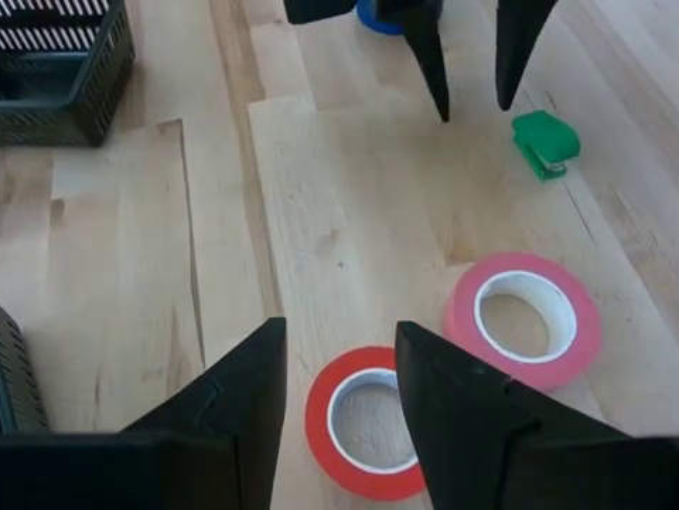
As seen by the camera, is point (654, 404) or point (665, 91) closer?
point (654, 404)

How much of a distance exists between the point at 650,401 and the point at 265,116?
25.5 cm

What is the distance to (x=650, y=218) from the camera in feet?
0.837

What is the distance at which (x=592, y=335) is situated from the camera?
20.3 cm

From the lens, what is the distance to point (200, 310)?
23.7 cm

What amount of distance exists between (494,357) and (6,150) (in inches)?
12.79

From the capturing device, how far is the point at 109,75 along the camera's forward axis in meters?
0.282

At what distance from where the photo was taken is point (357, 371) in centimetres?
19.8

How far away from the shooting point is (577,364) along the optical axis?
0.647ft

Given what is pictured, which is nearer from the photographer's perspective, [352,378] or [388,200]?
[352,378]

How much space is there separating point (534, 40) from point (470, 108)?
2.05 inches

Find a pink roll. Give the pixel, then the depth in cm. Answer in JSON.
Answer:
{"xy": [522, 319], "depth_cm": 23.1}

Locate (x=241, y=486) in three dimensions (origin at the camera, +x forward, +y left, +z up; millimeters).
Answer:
(62, 14, -32)

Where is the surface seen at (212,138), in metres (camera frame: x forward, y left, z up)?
(0.289, 0.082, 0.075)

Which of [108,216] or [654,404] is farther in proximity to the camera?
[108,216]

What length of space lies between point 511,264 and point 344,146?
12.1 cm

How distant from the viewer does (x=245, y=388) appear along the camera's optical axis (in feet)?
0.228

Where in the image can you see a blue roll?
[375, 24]

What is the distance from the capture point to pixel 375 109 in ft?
0.967
